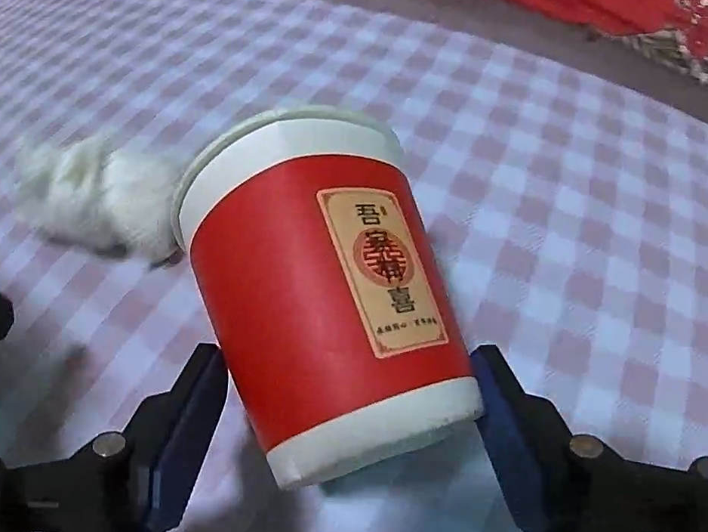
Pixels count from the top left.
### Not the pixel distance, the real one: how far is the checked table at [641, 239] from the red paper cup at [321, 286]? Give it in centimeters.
15.2 centimeters

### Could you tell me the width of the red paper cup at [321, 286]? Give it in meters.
0.058 meters

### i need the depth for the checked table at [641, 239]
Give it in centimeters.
17.1 centimeters

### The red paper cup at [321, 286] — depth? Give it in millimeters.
97 millimeters

